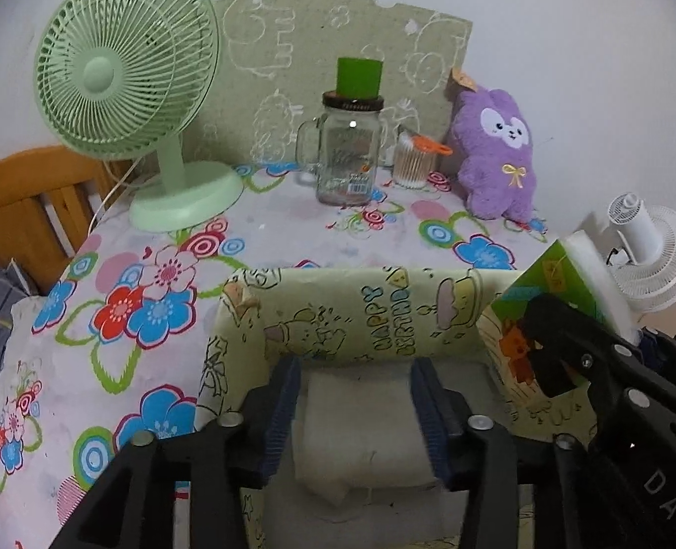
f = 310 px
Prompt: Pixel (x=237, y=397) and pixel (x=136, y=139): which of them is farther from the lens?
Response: pixel (x=136, y=139)

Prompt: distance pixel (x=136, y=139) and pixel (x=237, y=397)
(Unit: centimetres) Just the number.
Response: 26.9

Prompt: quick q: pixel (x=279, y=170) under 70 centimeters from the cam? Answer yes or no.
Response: Yes.

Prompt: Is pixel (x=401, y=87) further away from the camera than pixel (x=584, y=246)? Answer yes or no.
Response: Yes.

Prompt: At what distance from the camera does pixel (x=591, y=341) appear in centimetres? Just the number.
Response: 7.4

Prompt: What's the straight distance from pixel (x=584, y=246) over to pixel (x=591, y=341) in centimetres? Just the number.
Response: 3.7

